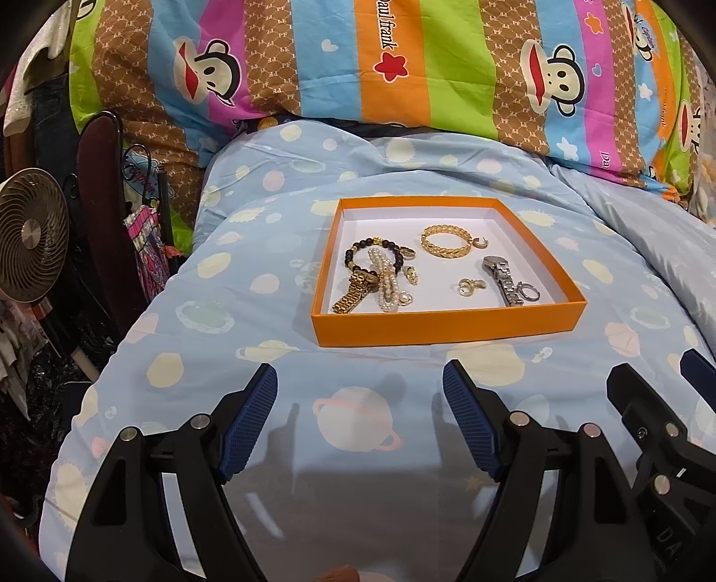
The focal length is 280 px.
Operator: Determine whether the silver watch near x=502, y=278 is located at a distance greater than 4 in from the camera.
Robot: Yes.
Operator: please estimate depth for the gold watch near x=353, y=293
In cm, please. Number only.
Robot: 22.2
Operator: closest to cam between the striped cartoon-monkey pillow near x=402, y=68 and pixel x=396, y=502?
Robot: pixel x=396, y=502
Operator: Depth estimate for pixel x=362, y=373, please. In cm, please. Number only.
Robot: 16.6
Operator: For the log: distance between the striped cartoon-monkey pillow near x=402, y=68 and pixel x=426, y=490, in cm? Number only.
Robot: 61.2
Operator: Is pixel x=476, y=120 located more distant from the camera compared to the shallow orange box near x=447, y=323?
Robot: Yes.
